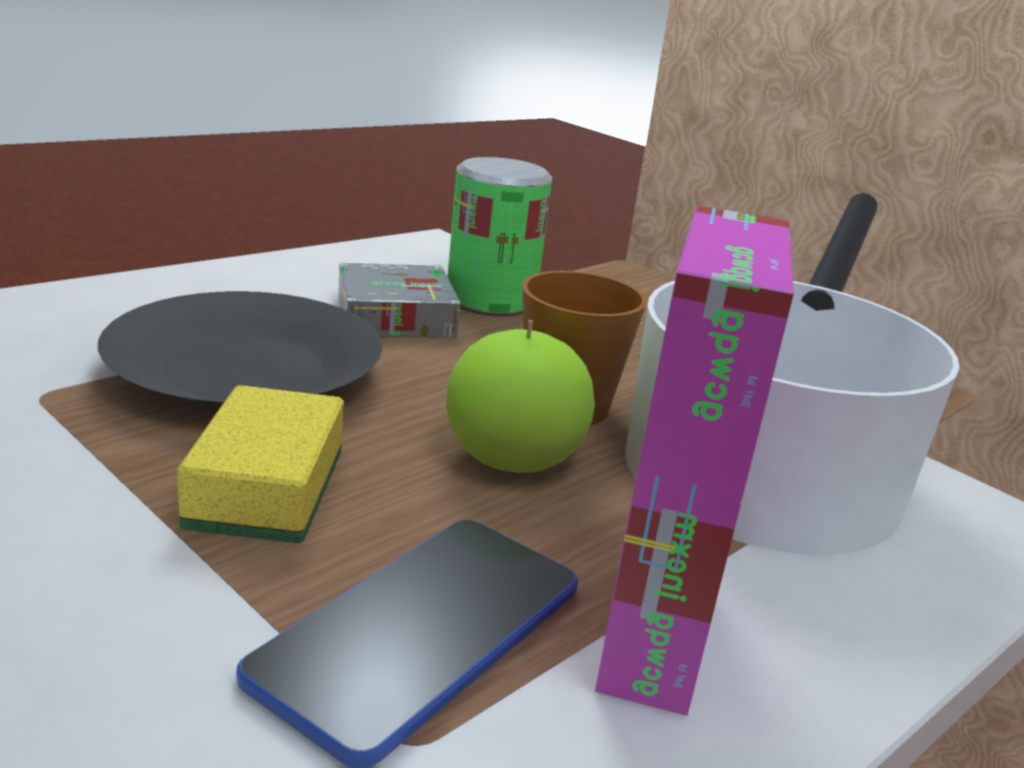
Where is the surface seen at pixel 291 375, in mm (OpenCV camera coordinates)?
(-141, -5, 622)

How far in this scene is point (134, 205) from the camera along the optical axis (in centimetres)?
388.2

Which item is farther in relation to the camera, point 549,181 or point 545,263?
point 545,263

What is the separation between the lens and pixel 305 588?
0.44 m

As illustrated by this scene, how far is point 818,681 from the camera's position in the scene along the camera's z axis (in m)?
0.42

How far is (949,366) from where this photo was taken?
0.53 meters

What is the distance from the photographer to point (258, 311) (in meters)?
0.68

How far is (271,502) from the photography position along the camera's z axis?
45.8 cm

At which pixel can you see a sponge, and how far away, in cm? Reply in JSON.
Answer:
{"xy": [261, 465], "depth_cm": 46.3}

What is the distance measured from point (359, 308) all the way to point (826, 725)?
0.42 m

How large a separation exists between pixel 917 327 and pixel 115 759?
47.1 centimetres

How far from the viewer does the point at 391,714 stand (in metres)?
0.36

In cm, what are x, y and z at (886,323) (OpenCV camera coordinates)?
(22.8, -3.7, 59.0)

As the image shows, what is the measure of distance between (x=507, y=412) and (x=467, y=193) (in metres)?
0.28

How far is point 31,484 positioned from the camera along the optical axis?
488 mm

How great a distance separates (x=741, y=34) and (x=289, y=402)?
715mm

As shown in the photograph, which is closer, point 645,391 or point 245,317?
point 645,391

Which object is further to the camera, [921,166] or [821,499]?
[921,166]
